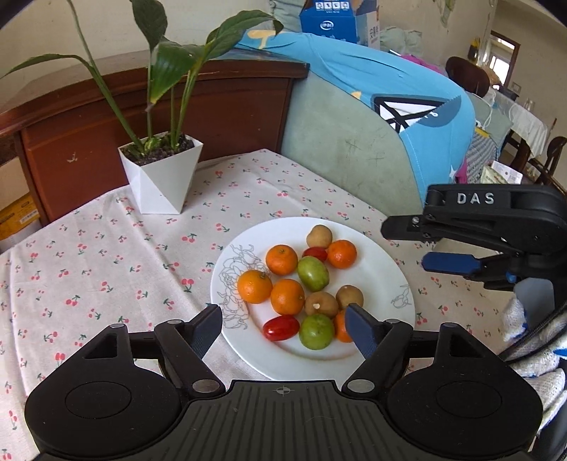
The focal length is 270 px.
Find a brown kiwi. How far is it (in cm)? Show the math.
Pixel: (318, 303)
Endpoints: (305, 302), (338, 306)
Size in pixels = sqrt((338 - 305)^2 + (306 - 302)^2) = 33 px
Actual size ≈ 2.9 cm
Depth = focal length * actual size / size in pixels = 270 * 2.9 / 33 = 23.7 cm
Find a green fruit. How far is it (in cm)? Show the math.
Pixel: (312, 271)
Endpoints: (301, 258), (324, 287)
Size in pixels = sqrt((324 - 301)^2 + (287 - 258)^2) = 37 px
Actual size ≈ 3.6 cm
Depth = focal length * actual size / size in pixels = 270 * 3.6 / 37 = 26.3 cm
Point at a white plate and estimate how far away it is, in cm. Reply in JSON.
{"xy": [282, 360], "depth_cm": 19.9}
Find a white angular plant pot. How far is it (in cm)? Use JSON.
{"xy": [160, 184], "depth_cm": 27.5}
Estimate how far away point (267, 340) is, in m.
0.211
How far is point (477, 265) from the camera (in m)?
0.170
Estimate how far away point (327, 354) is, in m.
0.213
